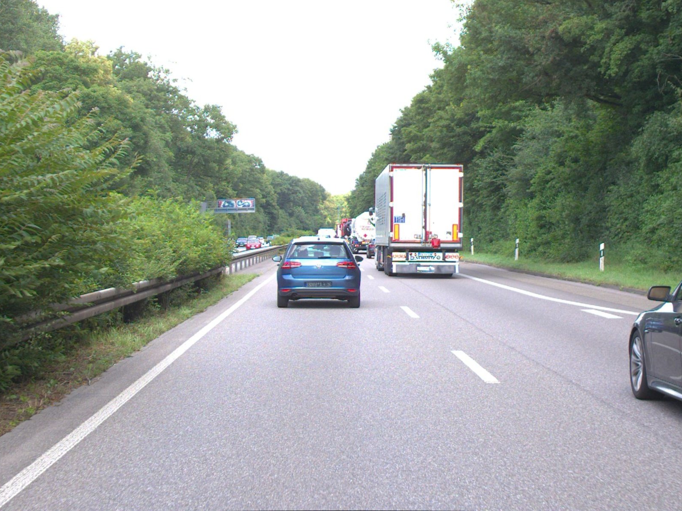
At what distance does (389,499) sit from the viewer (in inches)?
331

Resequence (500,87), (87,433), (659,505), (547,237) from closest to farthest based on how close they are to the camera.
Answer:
(659,505), (87,433), (500,87), (547,237)

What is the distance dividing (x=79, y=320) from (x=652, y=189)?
40.7 metres

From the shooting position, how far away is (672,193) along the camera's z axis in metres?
50.6

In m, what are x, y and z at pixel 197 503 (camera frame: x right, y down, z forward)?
(-0.82, 1.41, 8.37)

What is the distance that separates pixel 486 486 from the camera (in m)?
8.93

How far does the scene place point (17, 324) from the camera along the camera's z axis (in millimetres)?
11436

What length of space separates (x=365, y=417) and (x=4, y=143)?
3.76 metres

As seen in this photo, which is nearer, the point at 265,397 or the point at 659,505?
the point at 659,505

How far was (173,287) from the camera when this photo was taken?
2614cm

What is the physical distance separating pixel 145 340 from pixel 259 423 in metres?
8.06

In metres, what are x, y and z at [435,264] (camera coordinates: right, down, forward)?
(3.26, 0.31, 50.20)

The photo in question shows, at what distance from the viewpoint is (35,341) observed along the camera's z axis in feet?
46.8

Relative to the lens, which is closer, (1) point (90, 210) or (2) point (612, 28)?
(1) point (90, 210)

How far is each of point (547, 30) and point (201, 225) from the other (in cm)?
2649

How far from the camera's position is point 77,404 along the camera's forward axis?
1302 centimetres

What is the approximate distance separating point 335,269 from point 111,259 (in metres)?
12.5

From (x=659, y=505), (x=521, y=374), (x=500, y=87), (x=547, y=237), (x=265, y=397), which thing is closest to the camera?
(x=659, y=505)

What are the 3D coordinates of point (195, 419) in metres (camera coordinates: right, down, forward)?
(-1.21, 1.35, 12.07)

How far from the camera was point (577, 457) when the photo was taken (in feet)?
33.0

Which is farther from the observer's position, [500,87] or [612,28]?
[500,87]

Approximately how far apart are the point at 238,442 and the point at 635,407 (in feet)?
13.0

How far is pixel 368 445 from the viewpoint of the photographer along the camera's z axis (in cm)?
1064
